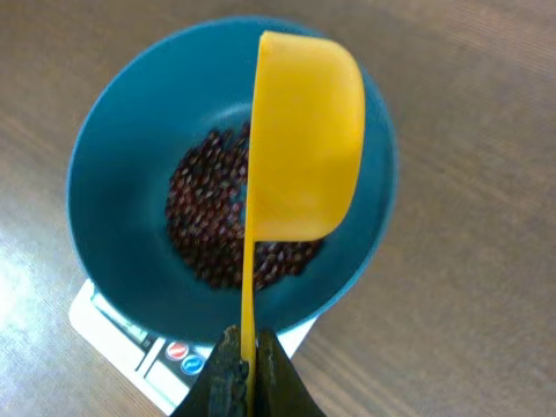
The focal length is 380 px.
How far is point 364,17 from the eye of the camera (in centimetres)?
30.5

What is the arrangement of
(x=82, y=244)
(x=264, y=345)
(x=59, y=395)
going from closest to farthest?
(x=264, y=345), (x=82, y=244), (x=59, y=395)

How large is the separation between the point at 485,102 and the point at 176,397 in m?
0.294

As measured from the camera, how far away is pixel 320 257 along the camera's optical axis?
0.734 ft

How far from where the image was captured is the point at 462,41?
11.31 inches

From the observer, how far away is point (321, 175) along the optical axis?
0.103m

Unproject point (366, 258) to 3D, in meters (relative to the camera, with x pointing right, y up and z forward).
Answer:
(0.037, -0.021, 0.161)

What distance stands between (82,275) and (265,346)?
0.265 m

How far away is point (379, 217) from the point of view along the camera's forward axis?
171 mm

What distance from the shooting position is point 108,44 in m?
0.344

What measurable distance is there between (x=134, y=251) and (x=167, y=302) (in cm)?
4.0

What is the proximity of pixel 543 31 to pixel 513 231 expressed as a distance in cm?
14.9

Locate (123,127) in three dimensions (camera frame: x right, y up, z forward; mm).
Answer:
(-92, 48, 219)

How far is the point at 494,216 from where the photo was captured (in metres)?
0.255

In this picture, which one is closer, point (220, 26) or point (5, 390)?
point (220, 26)

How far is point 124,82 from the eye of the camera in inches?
8.14

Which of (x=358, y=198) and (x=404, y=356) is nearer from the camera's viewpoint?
(x=358, y=198)

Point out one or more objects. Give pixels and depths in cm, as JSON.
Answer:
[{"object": "beans", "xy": [219, 226], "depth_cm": 23.7}, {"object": "scoop", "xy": [300, 137], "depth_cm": 10.1}, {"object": "bowl", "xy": [124, 198], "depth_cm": 22.6}]
